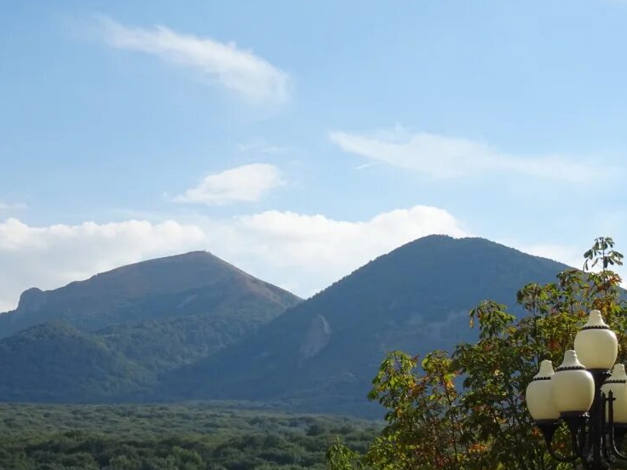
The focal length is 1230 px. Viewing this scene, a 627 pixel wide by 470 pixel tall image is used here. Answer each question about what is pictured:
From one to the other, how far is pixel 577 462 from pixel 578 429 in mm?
1803

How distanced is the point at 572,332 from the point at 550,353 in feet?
0.96

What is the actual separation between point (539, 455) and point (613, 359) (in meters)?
1.92

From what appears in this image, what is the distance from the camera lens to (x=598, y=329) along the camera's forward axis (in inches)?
366

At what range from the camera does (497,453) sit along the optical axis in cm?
1089

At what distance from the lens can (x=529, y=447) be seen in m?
10.8

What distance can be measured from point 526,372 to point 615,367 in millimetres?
1589

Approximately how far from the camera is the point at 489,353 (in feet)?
37.2

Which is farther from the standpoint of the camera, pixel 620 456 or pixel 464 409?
pixel 464 409

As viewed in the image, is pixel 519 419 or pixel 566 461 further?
pixel 519 419

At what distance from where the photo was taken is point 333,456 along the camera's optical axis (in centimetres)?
1472

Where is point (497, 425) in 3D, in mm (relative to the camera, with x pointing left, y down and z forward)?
(-1641, 1697, 10997)

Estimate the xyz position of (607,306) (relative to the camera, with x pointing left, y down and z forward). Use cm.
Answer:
(-278, 68, 1180)

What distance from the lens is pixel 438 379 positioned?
11926mm

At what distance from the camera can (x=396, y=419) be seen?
11.7 m

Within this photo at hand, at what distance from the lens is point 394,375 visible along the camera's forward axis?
39.0 ft

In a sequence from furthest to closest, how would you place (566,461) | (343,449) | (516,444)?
(343,449) > (516,444) > (566,461)

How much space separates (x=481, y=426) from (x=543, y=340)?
1.06 metres

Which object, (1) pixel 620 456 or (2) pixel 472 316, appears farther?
(2) pixel 472 316

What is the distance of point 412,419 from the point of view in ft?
37.6

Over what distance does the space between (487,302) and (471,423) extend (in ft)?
3.71

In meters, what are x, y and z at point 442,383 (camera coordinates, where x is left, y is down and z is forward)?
(-1.24, 1.44, 11.90)

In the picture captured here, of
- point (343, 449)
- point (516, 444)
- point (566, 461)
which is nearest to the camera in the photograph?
point (566, 461)
